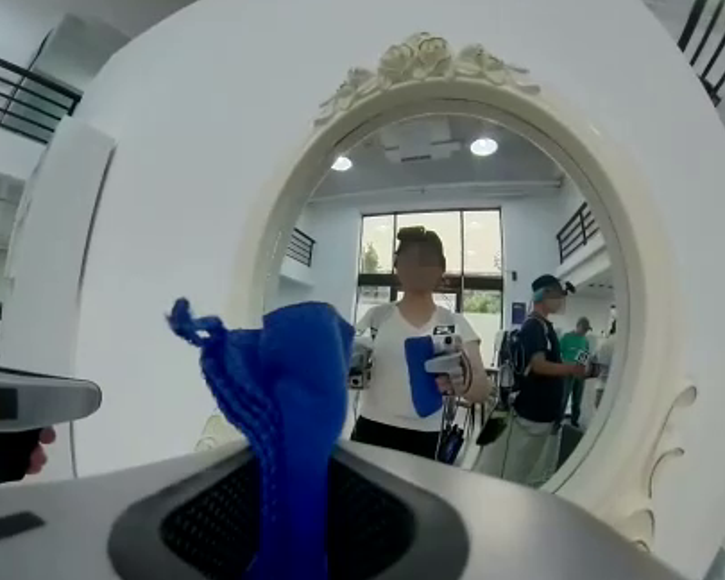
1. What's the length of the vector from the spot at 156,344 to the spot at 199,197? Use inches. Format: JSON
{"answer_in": 12.0}
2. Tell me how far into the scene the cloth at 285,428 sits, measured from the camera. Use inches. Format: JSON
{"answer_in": 3.1}
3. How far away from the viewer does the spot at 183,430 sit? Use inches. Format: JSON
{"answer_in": 14.5}
